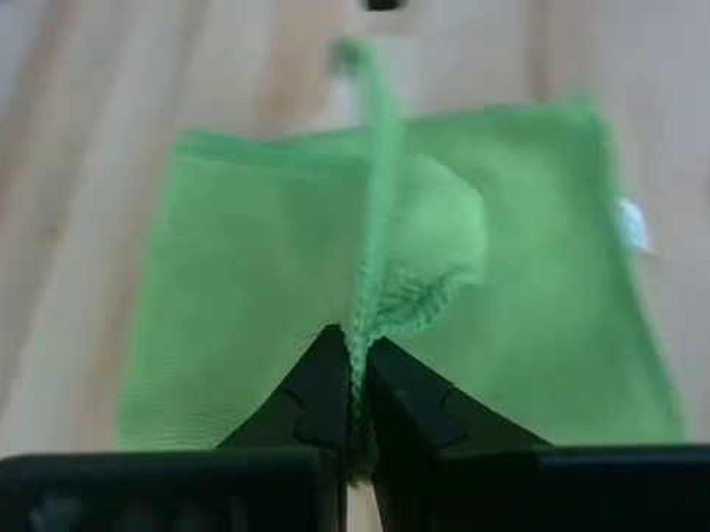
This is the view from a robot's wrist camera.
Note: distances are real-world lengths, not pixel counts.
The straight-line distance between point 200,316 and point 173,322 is 13 millimetres.
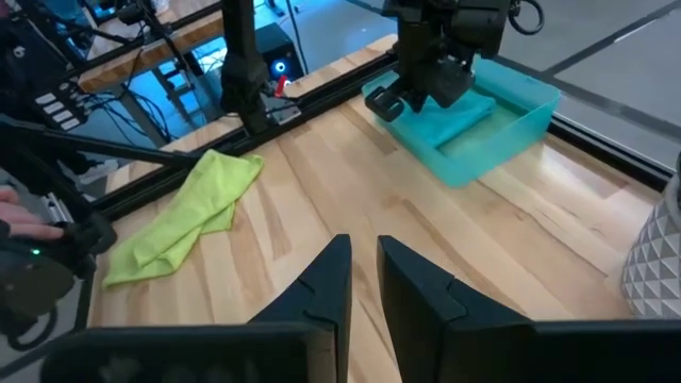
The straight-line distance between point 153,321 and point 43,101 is 1481 millimetres.
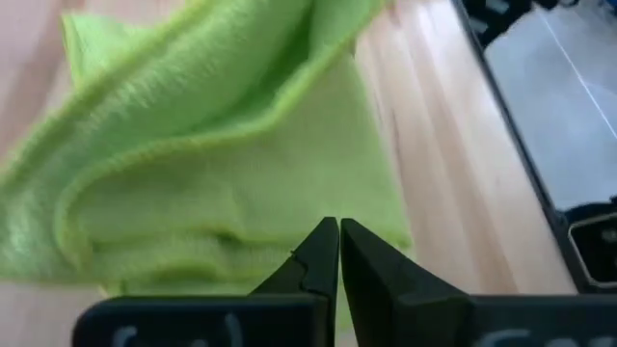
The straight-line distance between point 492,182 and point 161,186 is 222 millimetres.
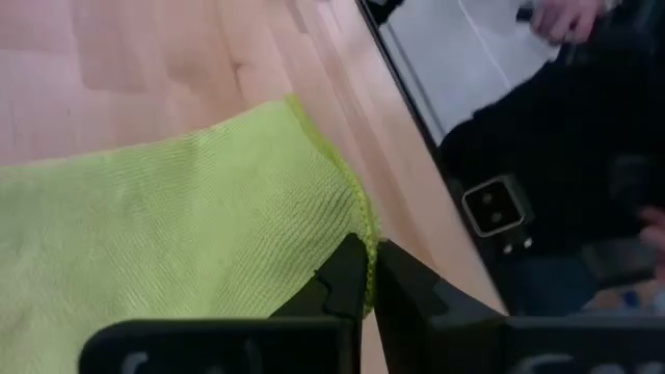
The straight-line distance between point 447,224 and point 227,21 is 245 millimetres.
